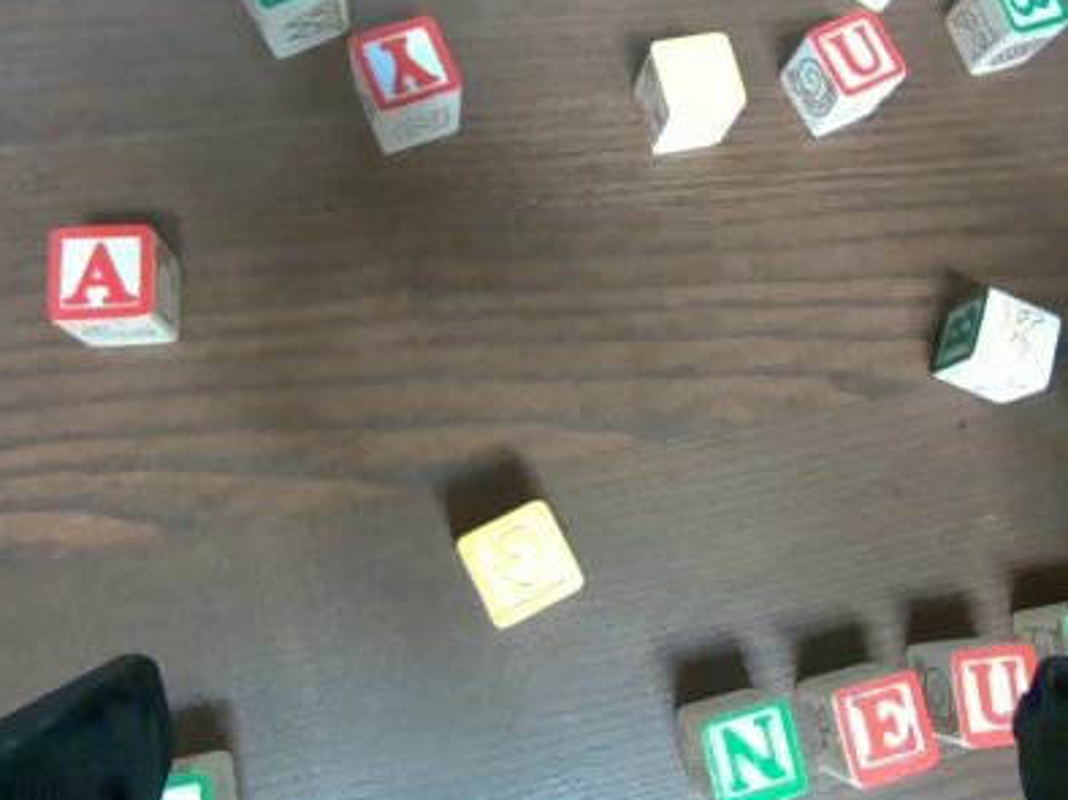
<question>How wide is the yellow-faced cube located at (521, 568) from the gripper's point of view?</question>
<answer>Something like 3.0 cm.</answer>
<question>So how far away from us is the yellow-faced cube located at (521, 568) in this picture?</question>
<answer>Roughly 27.0 cm from the viewpoint.</answer>
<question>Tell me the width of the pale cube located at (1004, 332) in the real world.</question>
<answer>My estimate is 3.8 cm.</answer>
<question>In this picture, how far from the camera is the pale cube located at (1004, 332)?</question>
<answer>Maybe 31.4 cm.</answer>
